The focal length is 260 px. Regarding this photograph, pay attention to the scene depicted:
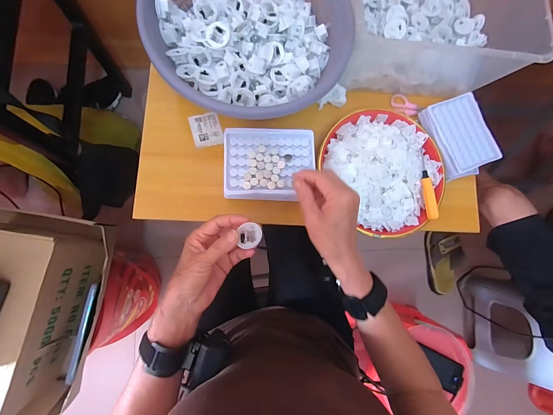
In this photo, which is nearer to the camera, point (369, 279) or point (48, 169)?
point (369, 279)

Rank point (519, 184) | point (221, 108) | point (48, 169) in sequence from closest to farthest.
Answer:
point (221, 108) < point (48, 169) < point (519, 184)

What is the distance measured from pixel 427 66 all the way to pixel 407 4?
110mm

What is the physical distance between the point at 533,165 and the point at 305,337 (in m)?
1.296

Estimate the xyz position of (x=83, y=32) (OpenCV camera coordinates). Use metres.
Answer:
(-0.475, -0.430, 0.641)

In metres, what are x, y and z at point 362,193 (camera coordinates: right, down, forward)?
(0.139, -0.022, 0.421)

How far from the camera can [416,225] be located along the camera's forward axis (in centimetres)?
43.1

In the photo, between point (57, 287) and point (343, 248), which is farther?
point (57, 287)

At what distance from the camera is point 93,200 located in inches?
27.12

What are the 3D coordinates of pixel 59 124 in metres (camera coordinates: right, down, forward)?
(-0.433, -0.165, 0.520)

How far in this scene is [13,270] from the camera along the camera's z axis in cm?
37.6

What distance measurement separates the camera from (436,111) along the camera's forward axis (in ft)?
1.489

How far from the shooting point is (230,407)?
0.227 m

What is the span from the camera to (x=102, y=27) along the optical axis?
0.751 m

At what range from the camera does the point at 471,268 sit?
3.004ft

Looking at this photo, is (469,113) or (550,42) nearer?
(550,42)

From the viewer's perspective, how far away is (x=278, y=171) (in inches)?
14.53

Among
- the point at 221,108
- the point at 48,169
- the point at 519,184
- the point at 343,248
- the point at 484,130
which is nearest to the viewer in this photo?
the point at 343,248

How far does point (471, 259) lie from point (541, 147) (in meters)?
0.576

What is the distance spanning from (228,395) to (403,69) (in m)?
0.523

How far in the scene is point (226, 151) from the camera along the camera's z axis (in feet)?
1.208

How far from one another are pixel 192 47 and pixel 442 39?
40.6 centimetres

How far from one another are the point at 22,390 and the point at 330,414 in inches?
17.81
